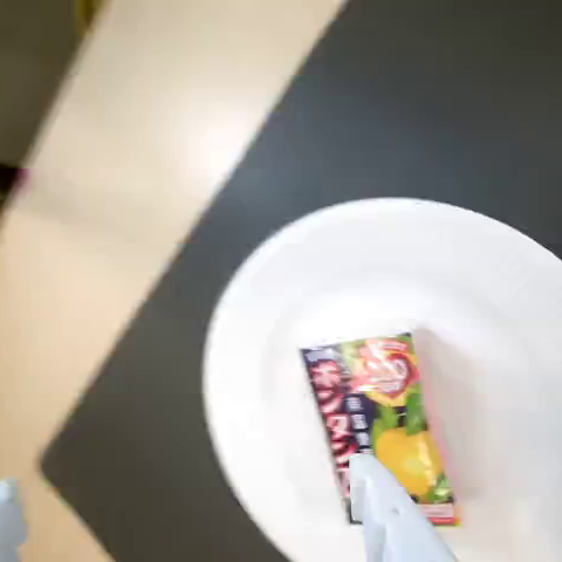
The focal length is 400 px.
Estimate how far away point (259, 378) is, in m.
0.24
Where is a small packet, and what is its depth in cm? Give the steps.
Pixel: (363, 379)
Edge pixels: (331, 450), (426, 424)
Apparent size = sqrt((426 - 331)**2 + (450 - 424)**2) = 98 px
Actual size ~ 4.8 cm
Distance from the camera = focal length * actual size / apparent size = 400 * 4.8 / 98 = 19.6 cm
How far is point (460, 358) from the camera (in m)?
0.20
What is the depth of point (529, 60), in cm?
17.9
